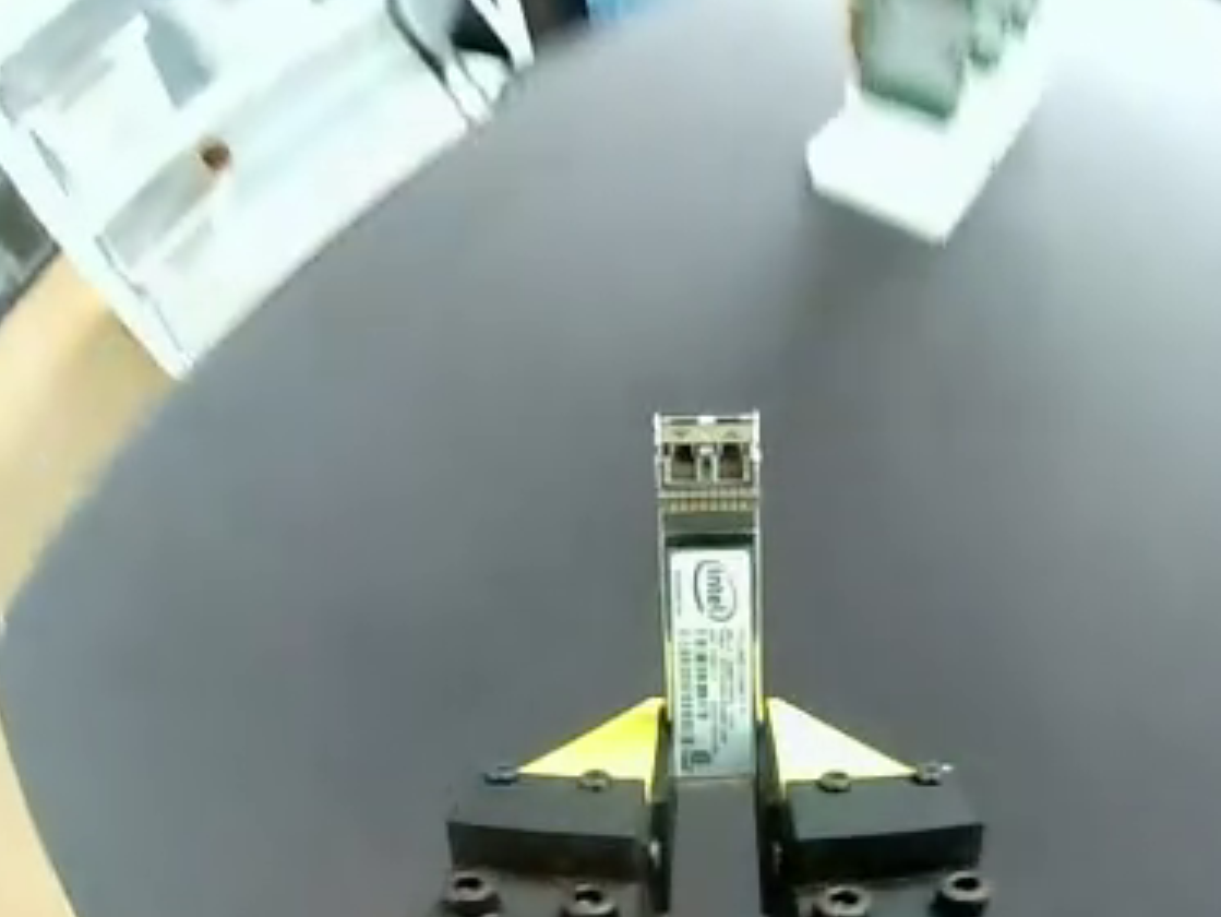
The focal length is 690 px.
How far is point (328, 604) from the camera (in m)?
0.236
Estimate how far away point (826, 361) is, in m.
0.282
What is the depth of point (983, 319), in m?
0.289
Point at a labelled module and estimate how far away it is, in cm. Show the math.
Pixel: (705, 456)
Opposite edges: (662, 596), (757, 596)
Span in the image = 757 - 662 = 95 px
Real span ≈ 1.5 cm
Depth = focal length × real span / span in the image = 690 × 1.5 / 95 = 10.9 cm
